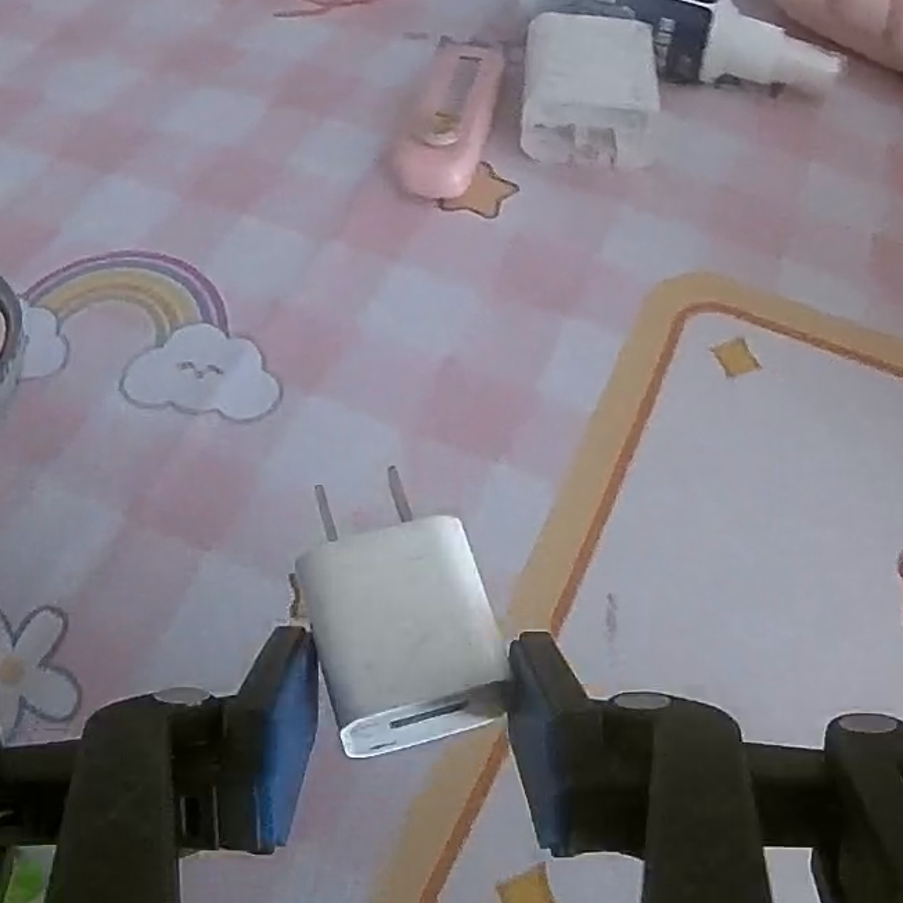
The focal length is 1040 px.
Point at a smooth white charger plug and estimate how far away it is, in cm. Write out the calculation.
Position in the image: (400, 632)
Opposite edges: (313, 632), (482, 585)
Apparent span = sqrt((482 - 313)^2 + (632 - 585)^2) = 175 px
Physical span ≈ 2.4 cm
Distance = focal length * physical span / apparent span = 1040 * 2.4 / 175 = 14.3 cm
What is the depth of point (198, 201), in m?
0.318
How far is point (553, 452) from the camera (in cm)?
26.0
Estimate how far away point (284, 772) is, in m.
0.106
